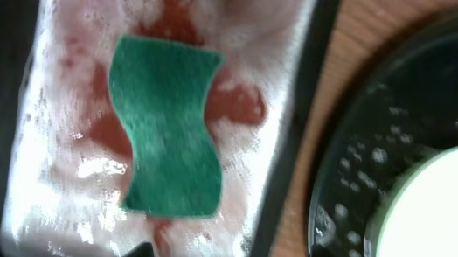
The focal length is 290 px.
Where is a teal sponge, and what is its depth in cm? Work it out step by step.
Position in the image: (167, 139)
Endpoints: (164, 217), (166, 40)
Size in the image = √((166 − 164)² + (217 − 40)²) = 177 px
True size ≈ 11.5 cm
Distance = focal length × true size / size in the image = 290 × 11.5 / 177 = 18.8 cm
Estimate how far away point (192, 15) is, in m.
0.19
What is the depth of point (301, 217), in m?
0.25
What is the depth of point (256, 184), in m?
0.23
